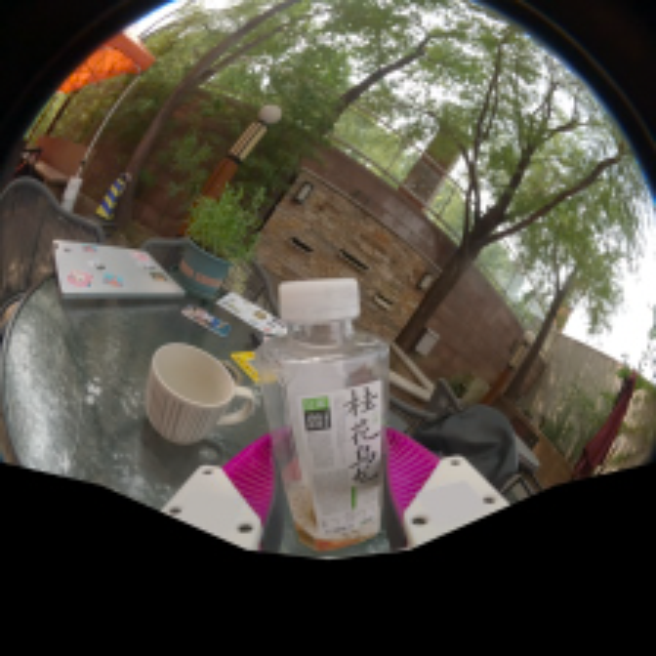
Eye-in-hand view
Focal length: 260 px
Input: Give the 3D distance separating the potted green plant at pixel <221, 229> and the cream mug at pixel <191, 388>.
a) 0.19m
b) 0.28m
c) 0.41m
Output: c)
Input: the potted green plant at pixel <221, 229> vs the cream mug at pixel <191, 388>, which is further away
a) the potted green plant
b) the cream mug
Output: a)
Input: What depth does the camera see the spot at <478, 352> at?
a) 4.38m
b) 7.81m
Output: a)
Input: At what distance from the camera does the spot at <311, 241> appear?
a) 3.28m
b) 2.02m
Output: a)
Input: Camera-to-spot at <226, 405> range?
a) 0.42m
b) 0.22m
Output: b)
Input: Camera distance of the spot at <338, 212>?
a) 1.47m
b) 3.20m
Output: b)
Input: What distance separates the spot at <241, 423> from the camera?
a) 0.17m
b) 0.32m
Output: b)
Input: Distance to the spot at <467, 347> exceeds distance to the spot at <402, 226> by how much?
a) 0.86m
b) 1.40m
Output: a)
